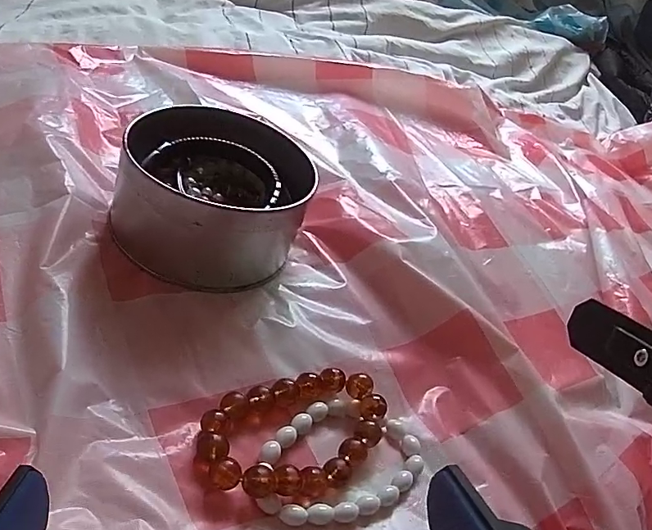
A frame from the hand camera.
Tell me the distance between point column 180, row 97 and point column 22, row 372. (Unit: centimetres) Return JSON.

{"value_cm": 25.1}

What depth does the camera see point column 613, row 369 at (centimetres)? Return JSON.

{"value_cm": 14.3}

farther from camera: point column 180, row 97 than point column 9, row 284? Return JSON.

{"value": true}

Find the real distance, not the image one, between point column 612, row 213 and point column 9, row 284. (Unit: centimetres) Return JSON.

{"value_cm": 53.8}

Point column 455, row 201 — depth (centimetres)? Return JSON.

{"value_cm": 36.6}

